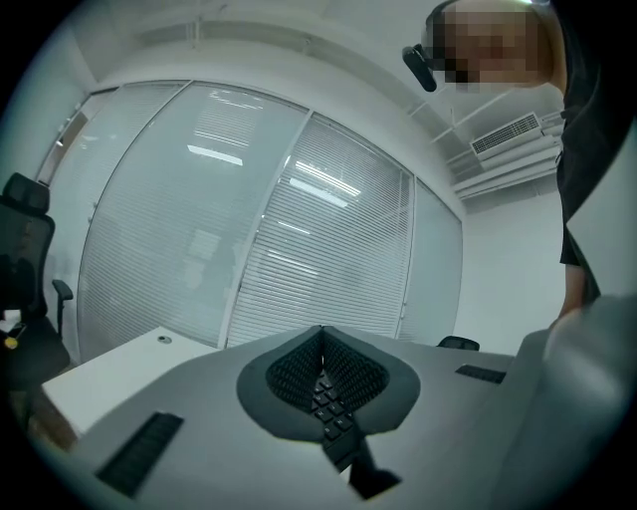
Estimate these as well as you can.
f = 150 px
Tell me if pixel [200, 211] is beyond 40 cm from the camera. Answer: Yes
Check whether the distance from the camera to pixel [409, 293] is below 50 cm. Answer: No
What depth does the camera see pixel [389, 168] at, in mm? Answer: 1069 mm
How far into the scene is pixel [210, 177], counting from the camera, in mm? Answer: 618 mm
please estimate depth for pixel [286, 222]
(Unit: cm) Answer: 74.8 cm
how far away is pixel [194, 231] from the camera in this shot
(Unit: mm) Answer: 584 mm
